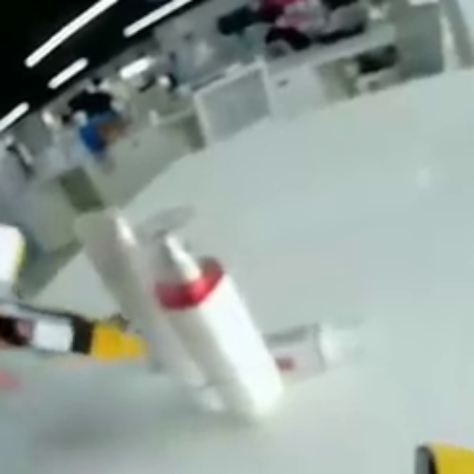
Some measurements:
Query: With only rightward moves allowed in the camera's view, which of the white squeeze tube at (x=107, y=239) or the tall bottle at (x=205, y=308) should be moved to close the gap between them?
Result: the white squeeze tube
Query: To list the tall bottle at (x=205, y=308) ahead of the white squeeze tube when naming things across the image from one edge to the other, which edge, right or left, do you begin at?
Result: right
